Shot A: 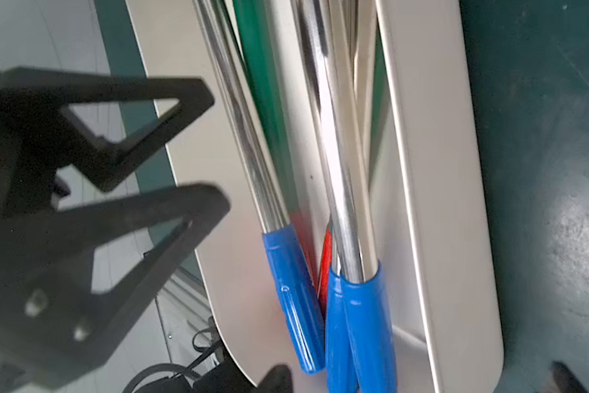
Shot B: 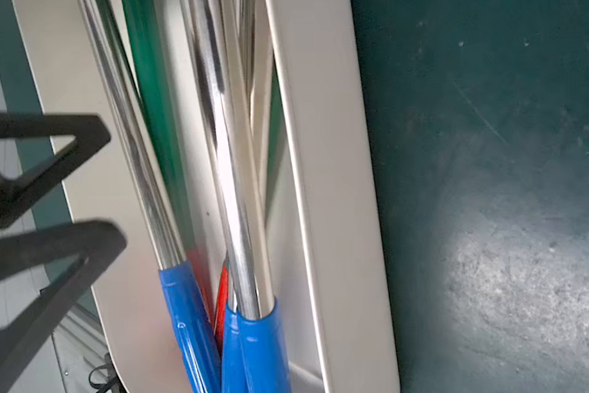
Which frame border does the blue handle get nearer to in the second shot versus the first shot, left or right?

left

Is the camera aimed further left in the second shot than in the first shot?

no

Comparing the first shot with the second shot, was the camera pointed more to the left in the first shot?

yes

